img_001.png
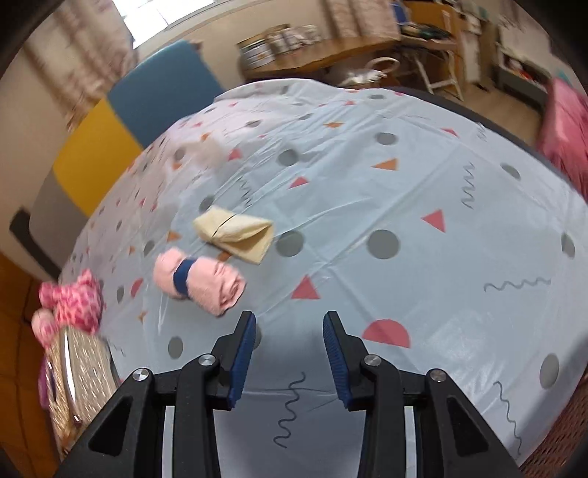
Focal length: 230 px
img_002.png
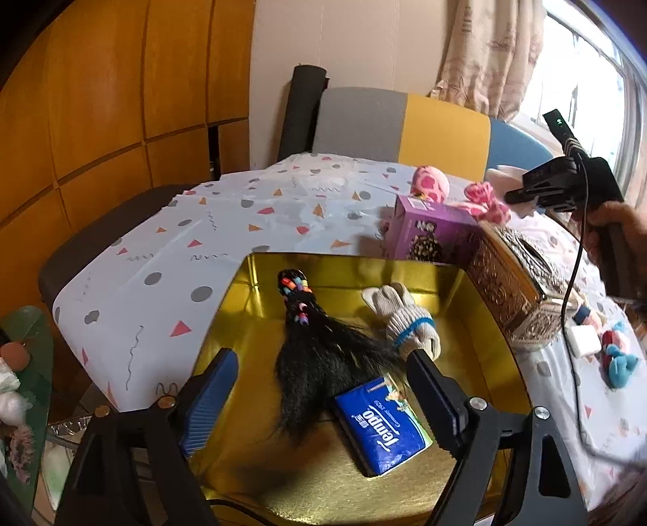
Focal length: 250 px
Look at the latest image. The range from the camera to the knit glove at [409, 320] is 22.2 centimeters.
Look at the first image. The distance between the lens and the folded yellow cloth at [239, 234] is 21.9 centimeters.
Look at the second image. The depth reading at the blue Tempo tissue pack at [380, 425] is 16.0 centimeters.
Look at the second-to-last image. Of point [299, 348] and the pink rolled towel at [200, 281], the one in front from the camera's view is point [299, 348].
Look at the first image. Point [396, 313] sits 16.0 centimeters from the camera.
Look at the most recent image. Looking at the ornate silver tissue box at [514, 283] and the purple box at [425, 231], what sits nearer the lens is the ornate silver tissue box.
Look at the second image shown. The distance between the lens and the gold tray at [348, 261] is 29.0 centimeters.
